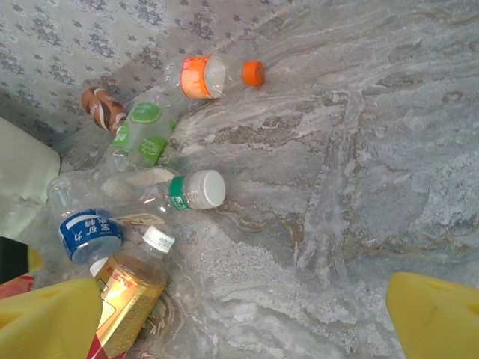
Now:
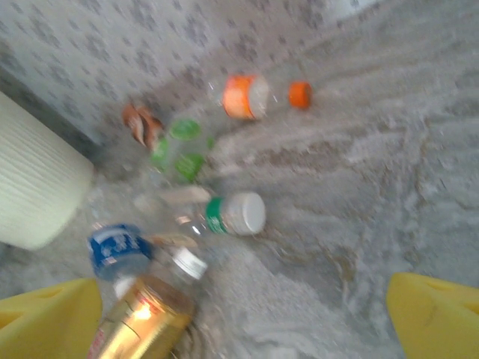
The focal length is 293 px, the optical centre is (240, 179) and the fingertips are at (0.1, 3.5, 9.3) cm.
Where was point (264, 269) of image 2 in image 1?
[227, 238]
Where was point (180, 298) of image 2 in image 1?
[152, 271]
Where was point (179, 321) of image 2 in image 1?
[151, 291]
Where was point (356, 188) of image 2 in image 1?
[304, 159]
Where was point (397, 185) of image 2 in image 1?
[339, 154]
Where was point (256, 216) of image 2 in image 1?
[216, 191]
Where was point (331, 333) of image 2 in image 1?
[284, 287]
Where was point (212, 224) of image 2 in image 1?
[176, 202]
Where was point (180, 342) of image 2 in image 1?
[155, 310]
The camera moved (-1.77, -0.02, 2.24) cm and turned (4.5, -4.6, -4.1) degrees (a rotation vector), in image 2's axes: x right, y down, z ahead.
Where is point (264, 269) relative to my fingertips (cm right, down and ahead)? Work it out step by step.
Match in image 1: (227, 238)
Lens distortion: small
Without the rotation = (227, 238) rotated by (-4.5, 4.6, 4.1) degrees = (245, 262)
Disparity in x = 245 - 264 = -19 px
Pixels from centre = 245 - 240 = 5 px
Depth = (focal length * move right - pixels from centre * move ahead) / disparity = (293 * (-1.77) - 5 * 2.24) / (-19) = (-518.61 - 11.2) / (-19) = -529.81 / (-19) = 27.9 cm
Right of the camera = (x - centre x) * depth / focal length = (264 - 240) * 27.9 / 293 = 2.3 cm
Down from the camera = (y - centre y) * depth / focal length = (269 - 179) * 27.9 / 293 = 8.6 cm
Offset = (right, down, depth) - fingertips = (2.3, 8.6, 27.9) - (0.1, 3.5, 9.3) = (2.2, 5.1, 18.6) cm
Is that point where the fingertips would close? no
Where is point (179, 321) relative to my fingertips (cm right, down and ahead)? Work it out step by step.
Match in image 1: (151, 291)
Lens distortion: small
Without the rotation = (151, 291) rotated by (-4.5, 4.6, 4.1) degrees = (165, 309)
Disparity in x = 165 - 179 = -14 px
Pixels from centre = 165 - 240 = -75 px
Depth = (focal length * move right - pixels from centre * move ahead) / disparity = (293 * (-1.77) - (-75) * 2.24) / (-14) = (-518.61 - (-168)) / (-14) = -350.61 / (-14) = 25.0 cm
Right of the camera = (x - centre x) * depth / focal length = (179 - 240) * 25.0 / 293 = -5.2 cm
Down from the camera = (y - centre y) * depth / focal length = (321 - 179) * 25.0 / 293 = 12.1 cm
Offset = (right, down, depth) - fingertips = (-5.2, 12.1, 25.0) - (0.1, 3.5, 9.3) = (-5.3, 8.6, 15.7) cm
Is that point where the fingertips would close? no
